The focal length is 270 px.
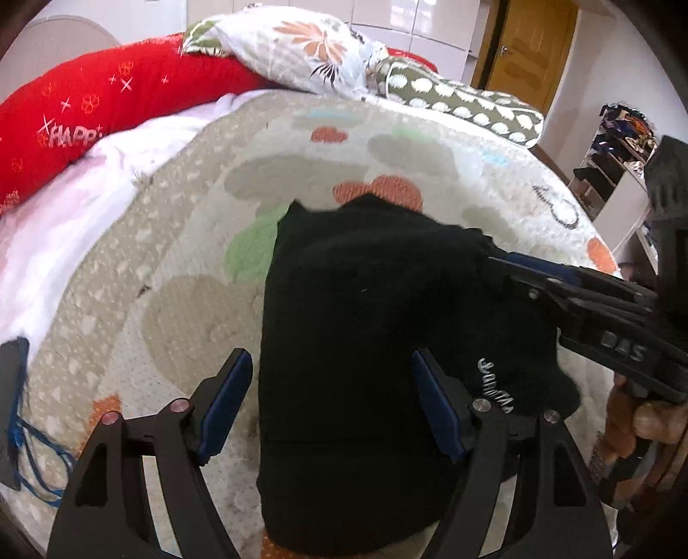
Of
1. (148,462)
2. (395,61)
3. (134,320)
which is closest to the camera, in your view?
(148,462)

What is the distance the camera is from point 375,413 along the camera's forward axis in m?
0.10

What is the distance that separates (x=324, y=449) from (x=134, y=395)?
0.397 feet

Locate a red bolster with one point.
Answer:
(107,99)

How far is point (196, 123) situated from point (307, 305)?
1.237ft

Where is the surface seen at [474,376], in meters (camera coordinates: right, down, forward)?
(0.075, 0.049, 0.118)

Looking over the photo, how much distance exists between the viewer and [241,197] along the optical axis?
0.755 feet

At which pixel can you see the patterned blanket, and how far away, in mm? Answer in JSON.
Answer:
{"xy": [193, 240], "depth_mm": 195}

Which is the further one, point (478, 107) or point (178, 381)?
point (478, 107)

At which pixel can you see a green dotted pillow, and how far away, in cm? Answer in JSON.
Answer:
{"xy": [465, 99], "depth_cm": 40.6}

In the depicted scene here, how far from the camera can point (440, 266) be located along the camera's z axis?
0.445 feet

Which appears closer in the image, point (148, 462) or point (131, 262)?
point (148, 462)

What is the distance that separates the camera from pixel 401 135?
0.32 meters

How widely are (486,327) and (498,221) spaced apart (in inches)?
7.01

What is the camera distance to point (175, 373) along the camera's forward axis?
13.3 cm

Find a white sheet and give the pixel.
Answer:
[86,184]

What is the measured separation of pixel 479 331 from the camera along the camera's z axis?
0.420 ft

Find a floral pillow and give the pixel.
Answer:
(300,47)

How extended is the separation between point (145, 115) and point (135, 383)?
0.49 m

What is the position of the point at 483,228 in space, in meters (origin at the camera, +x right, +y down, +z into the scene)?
(0.155, -0.054, 0.235)

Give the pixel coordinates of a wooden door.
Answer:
(529, 47)

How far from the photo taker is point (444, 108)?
16.88 inches

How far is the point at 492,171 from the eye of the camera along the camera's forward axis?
0.32 metres
